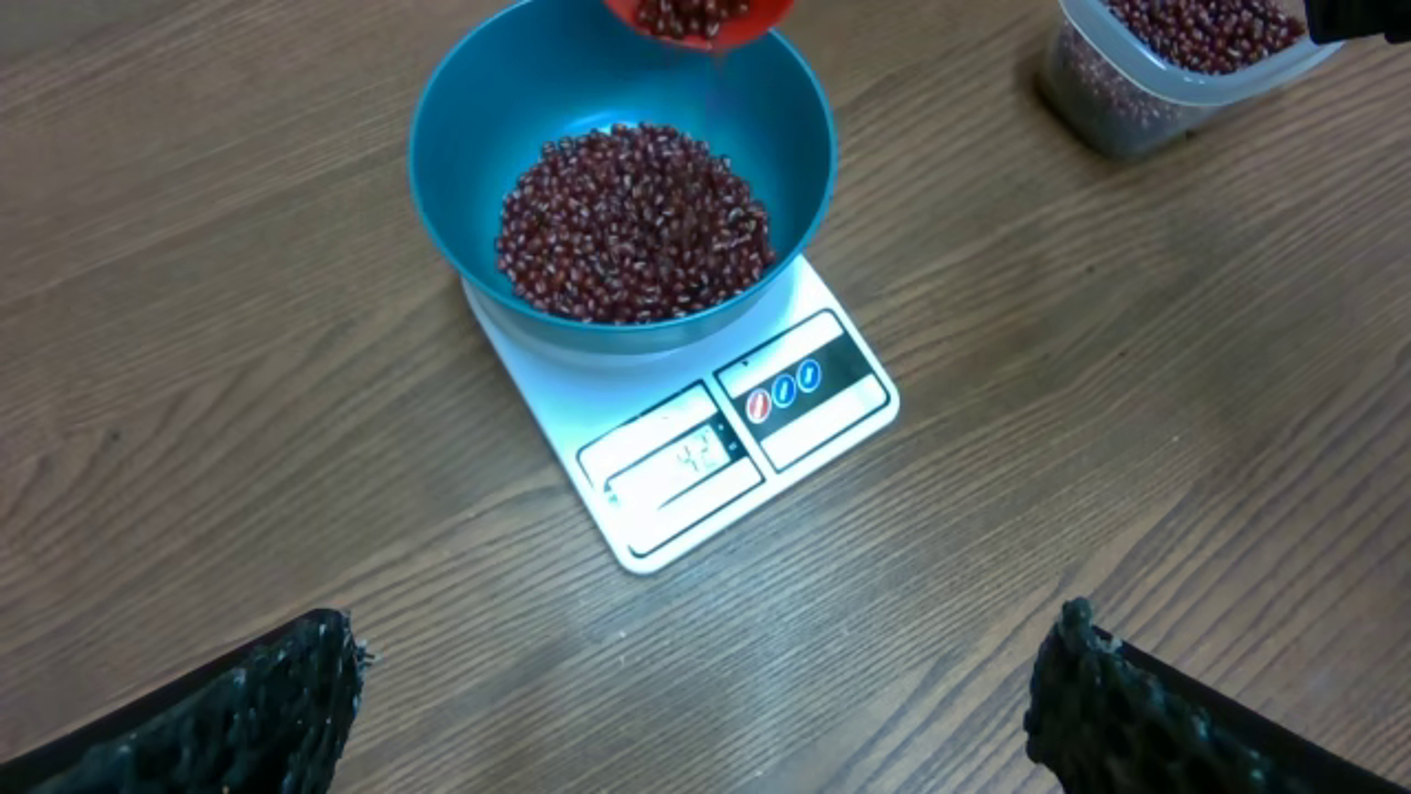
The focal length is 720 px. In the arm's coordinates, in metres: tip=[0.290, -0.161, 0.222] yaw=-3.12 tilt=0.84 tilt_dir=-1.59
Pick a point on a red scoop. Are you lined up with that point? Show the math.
Red scoop: at (741, 31)
Spot straight below the gripper: (680, 678)
Gap right in the picture: about 0.013 m
Gap up in the picture: about 0.194 m
Picture right, in the arm's axes = (cos(yaw), sin(yaw)) = (cos(-3.12), sin(-3.12)) = (-1.000, -0.022)
Picture up, in the arm's axes = (-sin(yaw), cos(yaw)) = (0.022, -1.000)
Move = gap right * picture right + gap up * picture up = 0.013 * (-1.000, -0.022) + 0.194 * (0.022, -1.000) = (-0.009, -0.194) m
Goal = tip + move = (0.290, -0.161) + (-0.009, -0.194) = (0.281, -0.355) m
Distance to move = sqrt((-0.009)^2 + (-0.194)^2) = 0.194 m
Lined up (within 0.02 m)? 0.194 >= 0.02, so no
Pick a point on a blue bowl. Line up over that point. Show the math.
Blue bowl: at (552, 76)
Spot straight below the gripper: (680, 678)
Gap right in the picture: about -0.066 m
Gap up in the picture: about 0.259 m
Picture right, in the arm's axes = (cos(yaw), sin(yaw)) = (cos(-3.12), sin(-3.12)) = (-1.000, -0.022)
Picture up, in the arm's axes = (-sin(yaw), cos(yaw)) = (0.022, -1.000)
Move = gap right * picture right + gap up * picture up = -0.066 * (-1.000, -0.022) + 0.259 * (0.022, -1.000) = (0.072, -0.258) m
Goal = tip + move = (0.290, -0.161) + (0.072, -0.258) = (0.362, -0.419) m
Distance to move = sqrt(0.072^2 + (-0.258)^2) = 0.268 m
Lined up already (within 0.02 m)? 0.268 >= 0.02, so no
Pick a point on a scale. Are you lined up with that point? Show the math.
Scale: at (688, 428)
Spot straight below the gripper: (680, 678)
Gap right in the picture: about 0.001 m
Gap up in the picture: about 0.106 m
Picture right, in the arm's axes = (cos(yaw), sin(yaw)) = (cos(-3.12), sin(-3.12)) = (-1.000, -0.022)
Picture up, in the arm's axes = (-sin(yaw), cos(yaw)) = (0.022, -1.000)
Move = gap right * picture right + gap up * picture up = 0.001 * (-1.000, -0.022) + 0.106 * (0.022, -1.000) = (0.001, -0.106) m
Goal = tip + move = (0.290, -0.161) + (0.001, -0.106) = (0.291, -0.267) m
Distance to move = sqrt(0.001^2 + (-0.106)^2) = 0.106 m
Lined up (within 0.02 m)? 0.106 >= 0.02, so no
